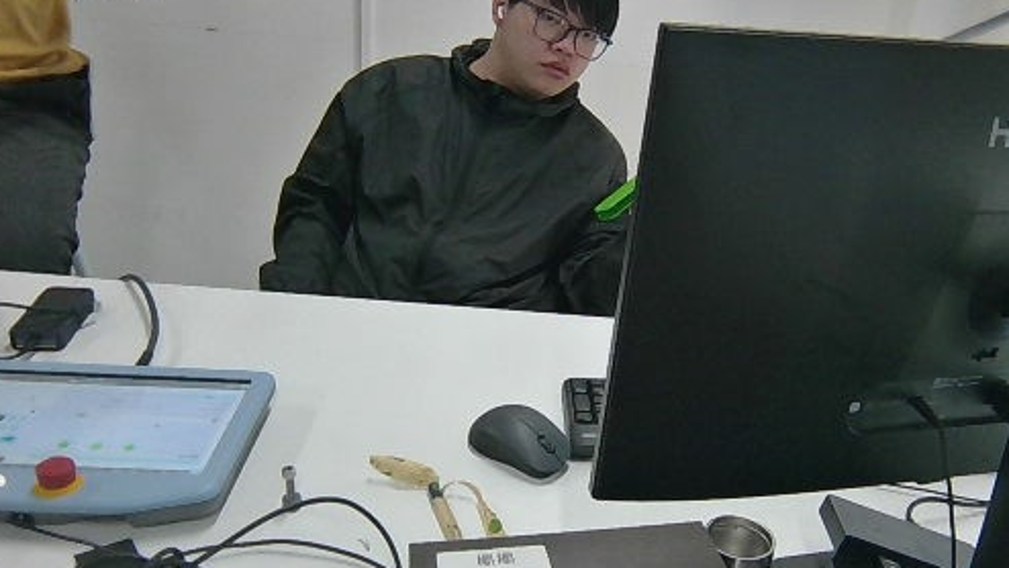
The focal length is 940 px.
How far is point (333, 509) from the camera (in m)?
0.819
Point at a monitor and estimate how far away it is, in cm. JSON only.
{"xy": [860, 217], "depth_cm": 57.0}
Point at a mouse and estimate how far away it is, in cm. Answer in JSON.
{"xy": [515, 436], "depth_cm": 89.9}
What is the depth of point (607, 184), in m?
1.535
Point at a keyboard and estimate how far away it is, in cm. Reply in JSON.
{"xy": [583, 391], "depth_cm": 100.7}
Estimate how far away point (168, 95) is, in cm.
229.3
